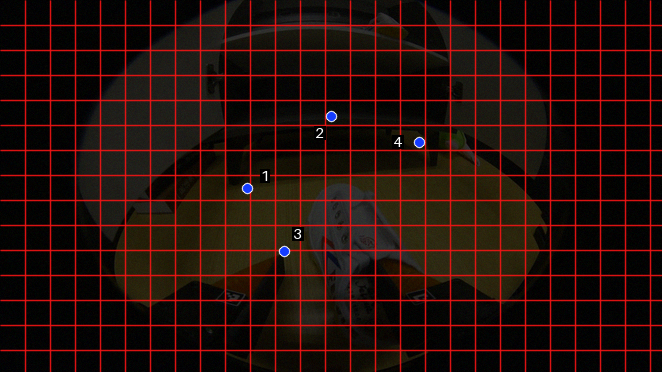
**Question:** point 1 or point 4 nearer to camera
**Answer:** point 1

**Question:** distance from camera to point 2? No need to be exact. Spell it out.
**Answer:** two hundred thirty-six millimetres

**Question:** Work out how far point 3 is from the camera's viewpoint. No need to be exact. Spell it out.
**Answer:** one hundred seventy-nine millimetres

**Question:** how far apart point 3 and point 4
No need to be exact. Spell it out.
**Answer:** five hundred twenty-eight millimetres

